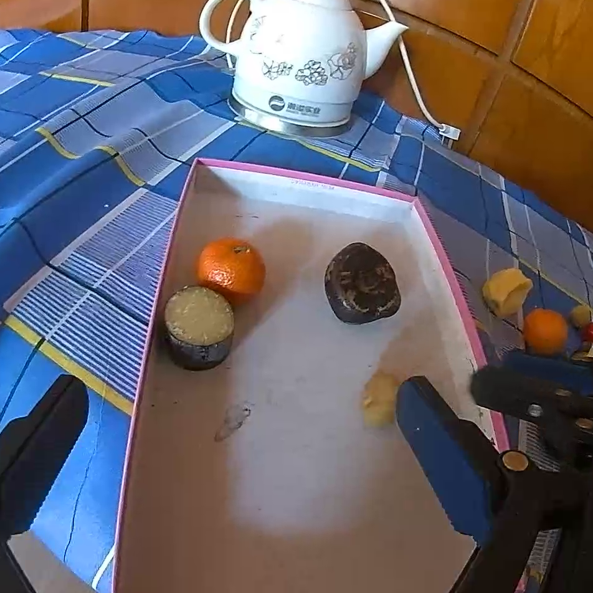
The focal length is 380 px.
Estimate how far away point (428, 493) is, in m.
0.16
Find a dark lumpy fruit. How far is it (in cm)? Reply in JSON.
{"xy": [360, 280], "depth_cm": 22.1}
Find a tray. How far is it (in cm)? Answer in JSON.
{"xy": [301, 525], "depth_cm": 14.5}
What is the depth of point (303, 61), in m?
0.35
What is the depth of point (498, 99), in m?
0.43
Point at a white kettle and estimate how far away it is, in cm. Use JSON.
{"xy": [304, 53], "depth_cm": 34.1}
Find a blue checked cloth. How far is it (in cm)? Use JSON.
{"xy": [0, 188], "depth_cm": 26.4}
